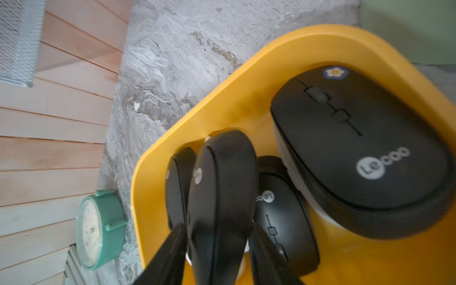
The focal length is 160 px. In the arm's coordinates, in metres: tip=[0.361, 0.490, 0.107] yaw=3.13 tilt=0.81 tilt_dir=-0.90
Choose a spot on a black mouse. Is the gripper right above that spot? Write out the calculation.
Black mouse: pixel (222, 185)
Where the gripper would land: (219, 231)
Offset right in the image ≈ 0.010 m
Offset up in the image ≈ 0.027 m
Image right, in the arm's axes = (cos(yaw), sin(yaw)) = (cos(3.13), sin(3.13)) = (-1.000, 0.012)
Image up, in the arm's axes = (-sin(yaw), cos(yaw)) = (-0.012, -1.000)
Move = offset right · image right + offset up · image up = 0.010 · (-1.000, 0.012) + 0.027 · (-0.012, -1.000) = (-0.010, -0.027) m
Goal = tip + move = (0.361, 0.490) + (-0.010, -0.027) = (0.351, 0.463) m
Length of the move = √((-0.010)² + (-0.027)²) = 0.029 m
Lined up (within 0.02 m)? 0.029 ≥ 0.02, so no
